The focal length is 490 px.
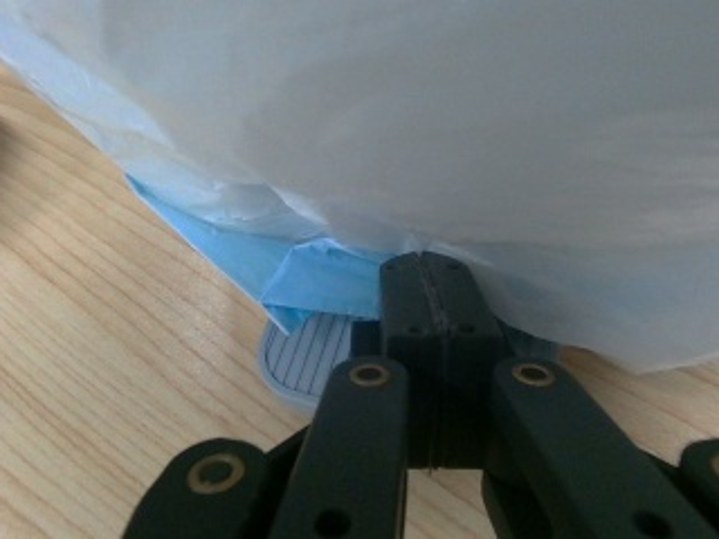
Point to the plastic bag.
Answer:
[531, 144]

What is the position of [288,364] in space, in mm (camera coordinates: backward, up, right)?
(-126, -25, -18)

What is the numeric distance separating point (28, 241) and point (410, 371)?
16.6 centimetres

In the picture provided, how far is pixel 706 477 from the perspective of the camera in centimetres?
5.2

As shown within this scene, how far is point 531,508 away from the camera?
2.53 inches

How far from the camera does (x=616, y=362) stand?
0.403ft

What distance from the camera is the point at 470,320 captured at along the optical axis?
80 mm

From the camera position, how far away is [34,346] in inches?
5.97

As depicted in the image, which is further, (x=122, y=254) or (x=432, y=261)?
(x=122, y=254)

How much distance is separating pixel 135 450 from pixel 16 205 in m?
0.12

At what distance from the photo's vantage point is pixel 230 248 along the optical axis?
0.11 metres

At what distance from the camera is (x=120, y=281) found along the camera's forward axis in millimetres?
164

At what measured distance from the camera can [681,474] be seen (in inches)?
2.15

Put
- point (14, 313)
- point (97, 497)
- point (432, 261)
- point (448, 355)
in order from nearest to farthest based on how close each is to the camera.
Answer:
1. point (448, 355)
2. point (432, 261)
3. point (97, 497)
4. point (14, 313)

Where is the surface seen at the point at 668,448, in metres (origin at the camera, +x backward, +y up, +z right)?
(-0.113, -0.043, 0.074)

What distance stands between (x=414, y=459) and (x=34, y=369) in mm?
124

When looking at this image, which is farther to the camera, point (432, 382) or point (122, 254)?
point (122, 254)

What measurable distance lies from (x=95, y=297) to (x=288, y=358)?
0.08m
